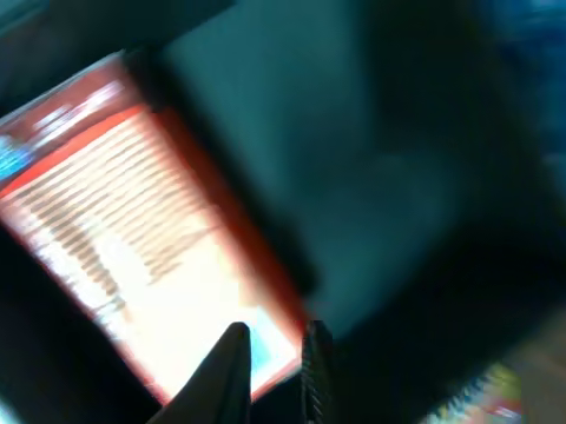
nearer the camera, the point at [143, 238] or the point at [504, 402]:
the point at [143, 238]
the point at [373, 71] camera depth:
19.8 cm
measured depth of the point at [388, 310]:
20.9 cm
